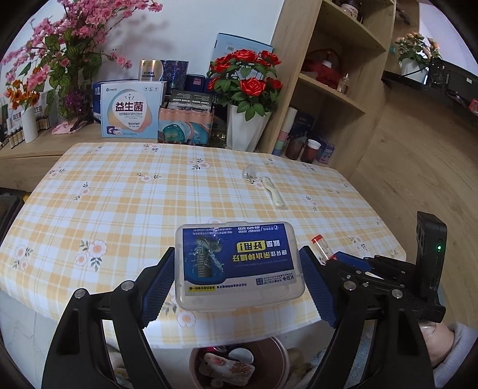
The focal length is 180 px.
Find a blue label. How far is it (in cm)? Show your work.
Location: (218, 254)
Endpoints: (236, 226), (239, 277)
Size in pixels = sqrt((239 - 236)**2 + (277 - 226)**2) = 51 px
Real size ~ 3.0 cm
Distance = focal length * real size / size in pixels = 180 * 3.0 / 51 = 10.6 cm
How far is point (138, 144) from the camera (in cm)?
54.8
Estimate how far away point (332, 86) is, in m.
0.702
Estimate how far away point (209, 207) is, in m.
0.403
